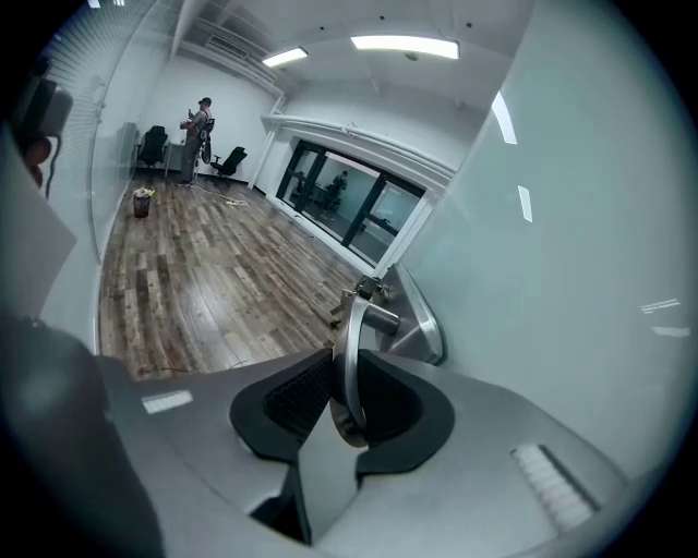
proximity winner the point at (378,238) vs the point at (269,170) ... The point at (378,238).
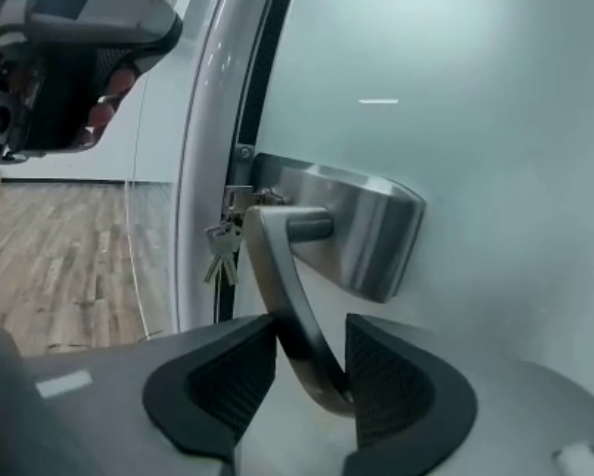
proximity winner the point at (183,121) vs the lever at (292,298) ... The lever at (292,298).
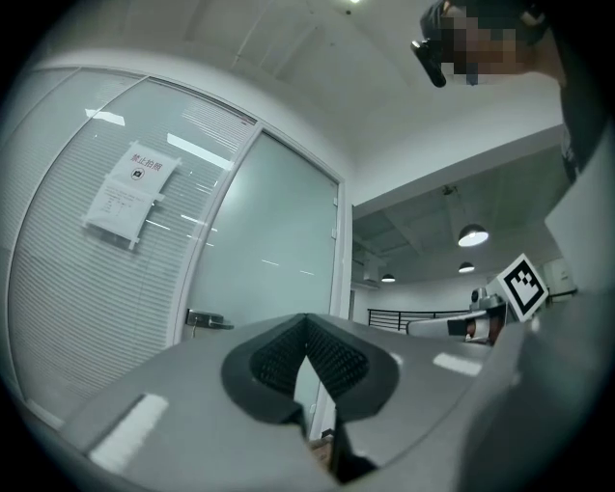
proximity winner the point at (227,156) vs the handle at (206,318) ... The handle at (206,318).
